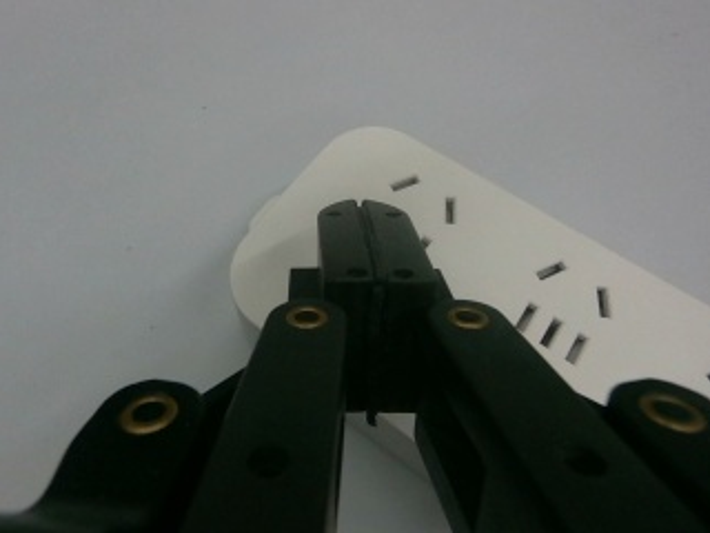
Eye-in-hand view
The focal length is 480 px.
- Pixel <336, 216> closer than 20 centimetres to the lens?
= Yes.
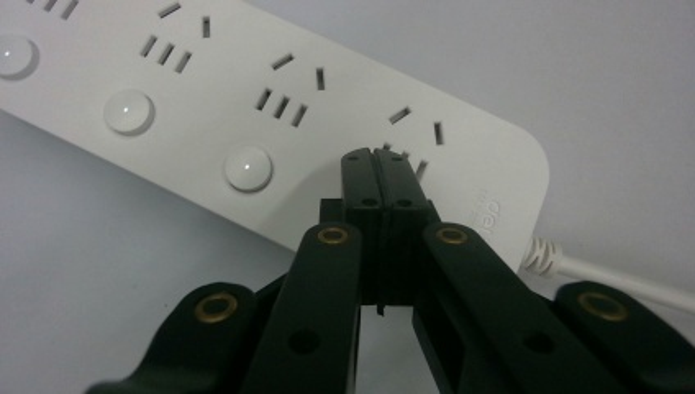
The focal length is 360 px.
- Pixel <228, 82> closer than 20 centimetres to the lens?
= Yes.
